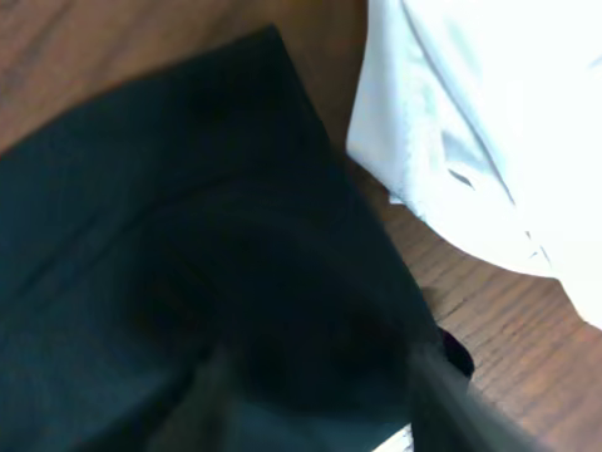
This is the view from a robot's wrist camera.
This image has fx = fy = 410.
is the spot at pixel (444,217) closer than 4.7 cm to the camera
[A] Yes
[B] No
[B]
